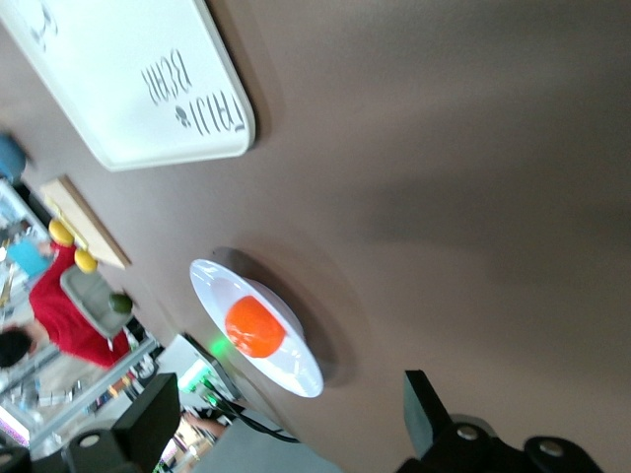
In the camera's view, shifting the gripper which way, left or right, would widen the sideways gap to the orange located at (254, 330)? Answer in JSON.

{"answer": "right"}

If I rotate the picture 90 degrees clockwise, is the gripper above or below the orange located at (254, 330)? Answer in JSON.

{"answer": "below"}

